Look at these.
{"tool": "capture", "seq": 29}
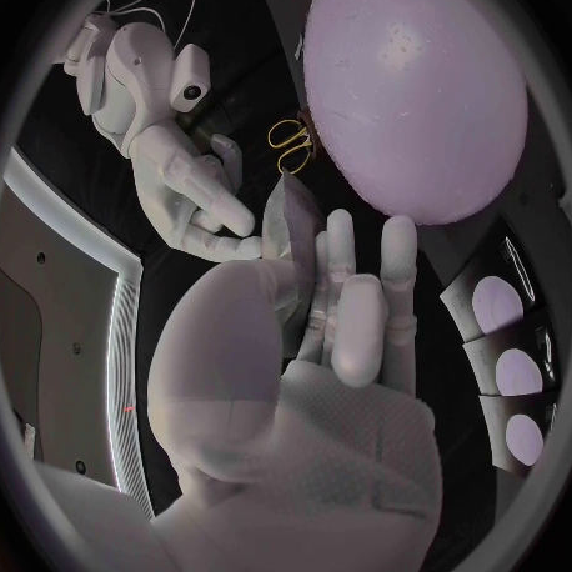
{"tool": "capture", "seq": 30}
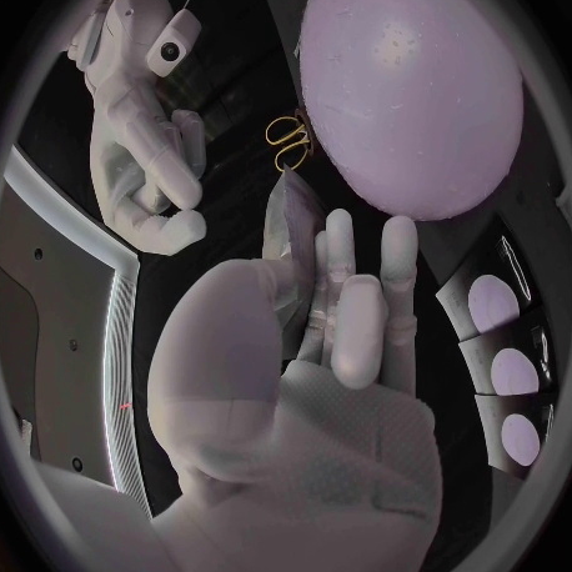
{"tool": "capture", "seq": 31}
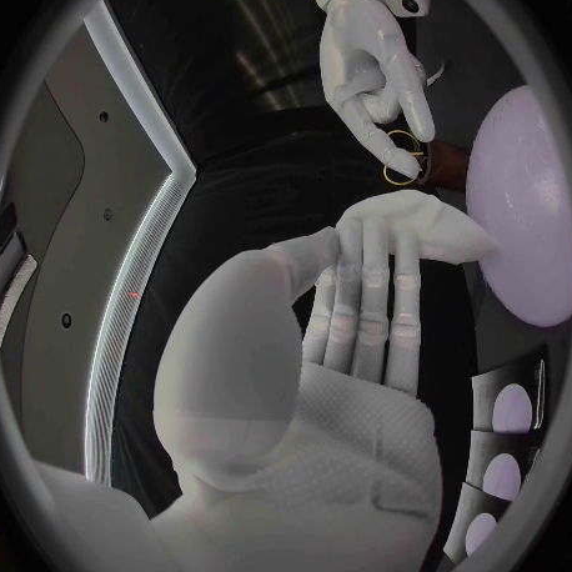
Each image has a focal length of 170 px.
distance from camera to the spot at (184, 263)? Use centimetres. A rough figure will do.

approx. 102 centimeters

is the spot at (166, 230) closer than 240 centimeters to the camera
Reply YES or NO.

YES

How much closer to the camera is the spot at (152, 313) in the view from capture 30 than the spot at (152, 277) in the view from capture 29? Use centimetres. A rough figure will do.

17 centimeters

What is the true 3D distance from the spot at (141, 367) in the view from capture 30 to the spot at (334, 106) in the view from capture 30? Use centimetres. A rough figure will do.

approx. 151 centimeters

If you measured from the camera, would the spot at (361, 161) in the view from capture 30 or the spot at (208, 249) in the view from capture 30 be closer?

the spot at (361, 161) in the view from capture 30

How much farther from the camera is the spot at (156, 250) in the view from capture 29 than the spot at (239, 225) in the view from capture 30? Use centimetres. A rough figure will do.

39 centimeters

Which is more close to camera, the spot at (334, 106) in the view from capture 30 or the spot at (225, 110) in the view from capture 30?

the spot at (334, 106) in the view from capture 30

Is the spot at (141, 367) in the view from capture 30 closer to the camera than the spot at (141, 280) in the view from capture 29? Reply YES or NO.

YES

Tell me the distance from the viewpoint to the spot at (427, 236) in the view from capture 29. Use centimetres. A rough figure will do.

approx. 21 centimeters

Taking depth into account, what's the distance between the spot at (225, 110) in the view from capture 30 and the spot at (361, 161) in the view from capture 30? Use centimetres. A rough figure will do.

approx. 113 centimeters

